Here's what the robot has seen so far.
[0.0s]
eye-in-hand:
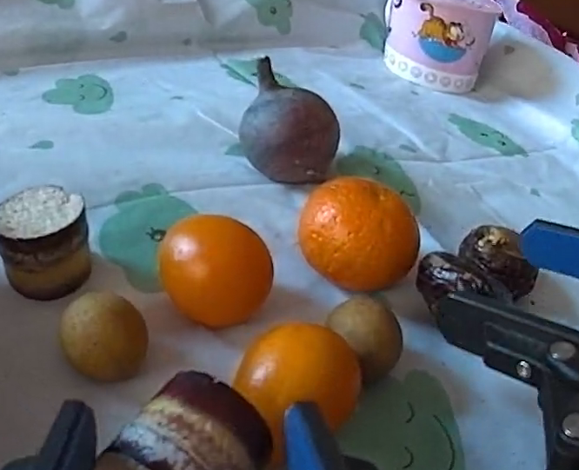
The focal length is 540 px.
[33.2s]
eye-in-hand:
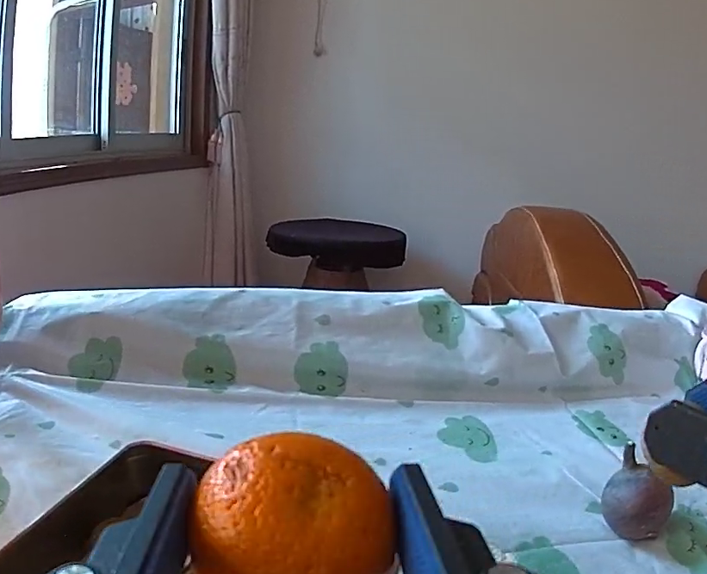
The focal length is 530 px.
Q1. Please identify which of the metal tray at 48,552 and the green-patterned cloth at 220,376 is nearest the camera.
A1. The metal tray

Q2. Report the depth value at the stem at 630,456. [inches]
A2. 10.8 inches

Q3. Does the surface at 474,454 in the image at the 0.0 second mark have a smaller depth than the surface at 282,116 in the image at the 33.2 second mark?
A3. Yes

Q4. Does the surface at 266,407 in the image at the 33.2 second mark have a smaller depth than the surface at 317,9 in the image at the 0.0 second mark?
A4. Yes

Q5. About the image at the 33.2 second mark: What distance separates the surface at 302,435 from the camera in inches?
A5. 4.5 inches

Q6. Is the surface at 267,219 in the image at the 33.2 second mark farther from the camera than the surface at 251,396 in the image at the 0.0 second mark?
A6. Yes

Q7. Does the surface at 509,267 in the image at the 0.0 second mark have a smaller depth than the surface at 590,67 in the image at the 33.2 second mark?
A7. Yes

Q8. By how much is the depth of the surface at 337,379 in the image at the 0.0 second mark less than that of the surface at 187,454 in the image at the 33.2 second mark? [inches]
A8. 4.5 inches

